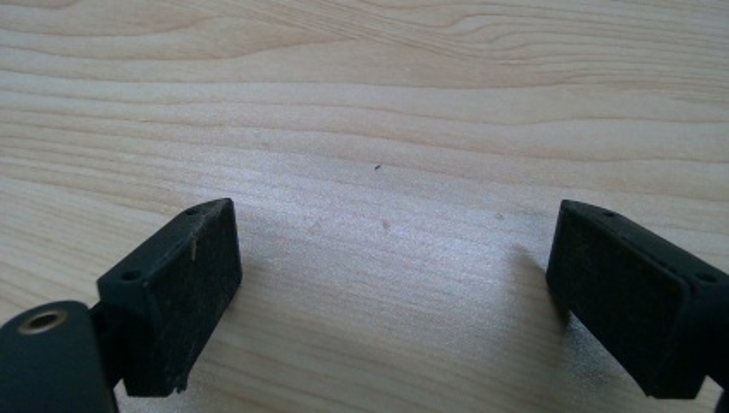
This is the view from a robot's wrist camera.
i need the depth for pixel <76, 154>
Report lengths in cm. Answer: 11.7 centimeters
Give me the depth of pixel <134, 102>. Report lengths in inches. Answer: 5.0 inches
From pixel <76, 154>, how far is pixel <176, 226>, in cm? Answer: 7.2 centimeters
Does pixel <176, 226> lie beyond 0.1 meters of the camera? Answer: No
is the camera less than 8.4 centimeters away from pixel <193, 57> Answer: No
